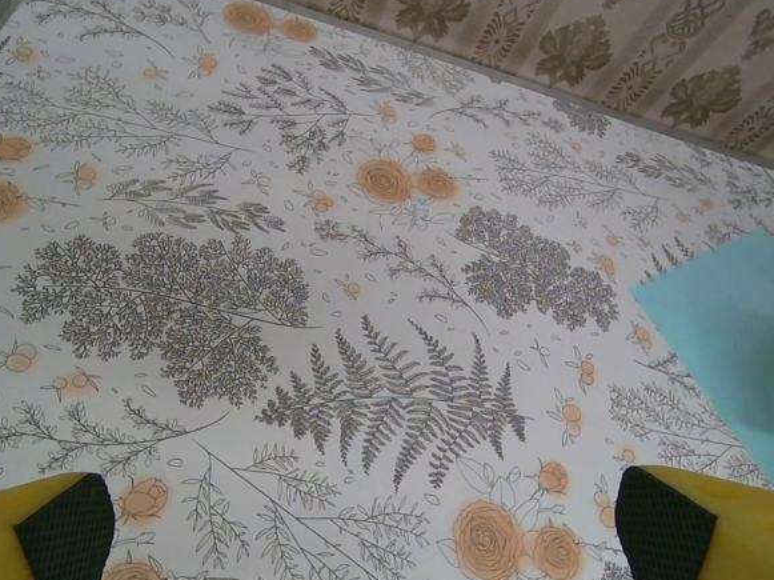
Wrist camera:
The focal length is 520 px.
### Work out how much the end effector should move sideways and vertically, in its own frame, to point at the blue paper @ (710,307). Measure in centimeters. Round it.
Right by 27 cm; down by 11 cm.

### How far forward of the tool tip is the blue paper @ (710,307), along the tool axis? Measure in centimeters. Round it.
29 cm.

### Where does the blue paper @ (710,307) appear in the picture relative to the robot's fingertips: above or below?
Above.

